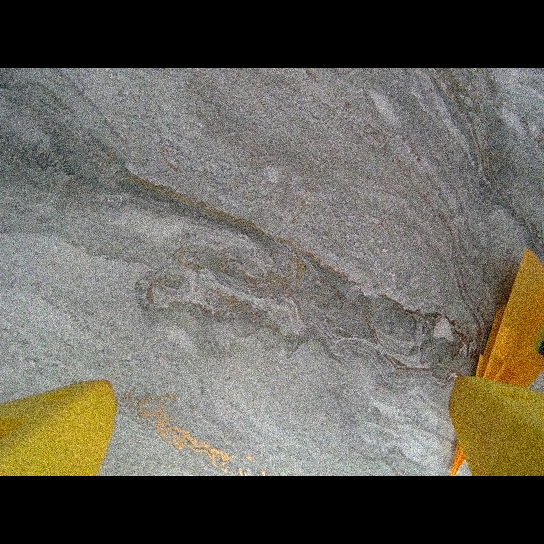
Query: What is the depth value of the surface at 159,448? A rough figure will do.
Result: About 7 inches from the camera.
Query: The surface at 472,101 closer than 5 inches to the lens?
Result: No
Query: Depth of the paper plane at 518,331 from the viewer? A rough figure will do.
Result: 10 inches or so.
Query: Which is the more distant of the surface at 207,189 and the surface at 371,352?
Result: the surface at 371,352
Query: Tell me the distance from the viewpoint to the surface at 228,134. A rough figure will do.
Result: Depth: 8 inches.
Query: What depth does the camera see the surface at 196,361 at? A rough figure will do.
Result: 7 inches, roughly.
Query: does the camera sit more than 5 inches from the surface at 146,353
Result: Yes
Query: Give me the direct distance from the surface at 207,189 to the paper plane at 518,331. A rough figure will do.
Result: Around 10 inches, point to point.
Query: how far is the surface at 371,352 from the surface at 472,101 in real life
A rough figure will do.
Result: roughly 10 inches
